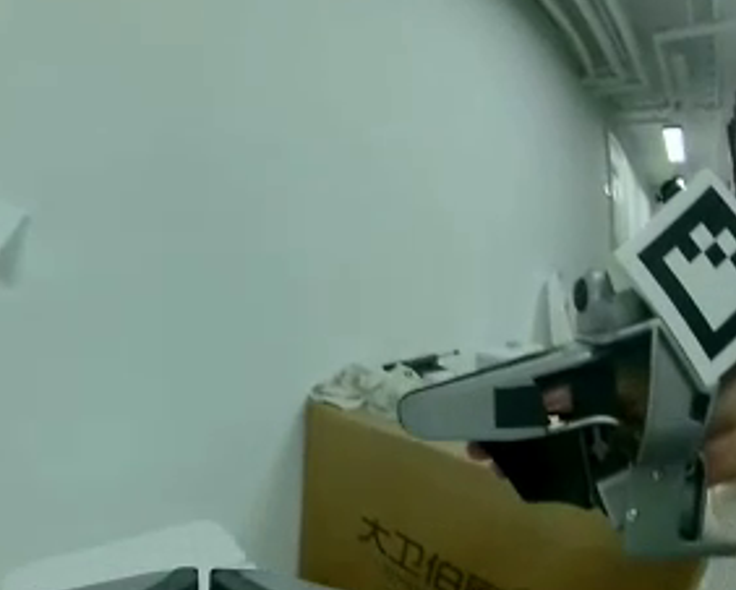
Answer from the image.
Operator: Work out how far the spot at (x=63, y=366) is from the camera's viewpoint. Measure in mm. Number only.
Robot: 496
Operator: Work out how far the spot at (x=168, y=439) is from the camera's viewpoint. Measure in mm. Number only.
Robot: 636
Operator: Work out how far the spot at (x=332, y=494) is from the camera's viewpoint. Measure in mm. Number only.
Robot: 837
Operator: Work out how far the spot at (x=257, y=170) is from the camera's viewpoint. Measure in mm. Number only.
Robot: 809
